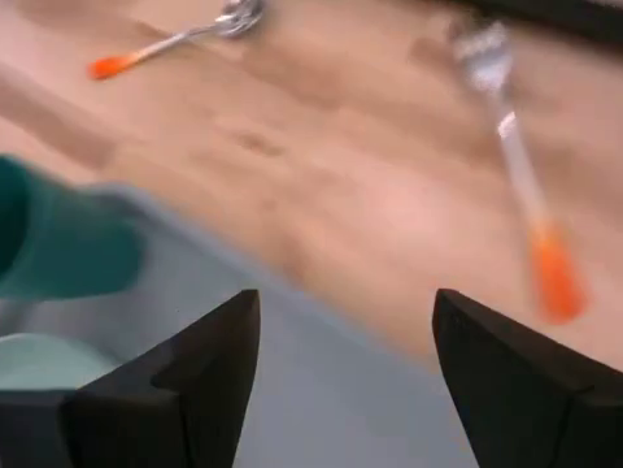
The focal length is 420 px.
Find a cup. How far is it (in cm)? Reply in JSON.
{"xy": [31, 242], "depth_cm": 21.1}
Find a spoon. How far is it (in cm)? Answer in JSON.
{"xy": [100, 69], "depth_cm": 36.9}
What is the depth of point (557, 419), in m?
0.061
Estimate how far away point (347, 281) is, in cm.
27.0
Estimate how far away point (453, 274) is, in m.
0.253
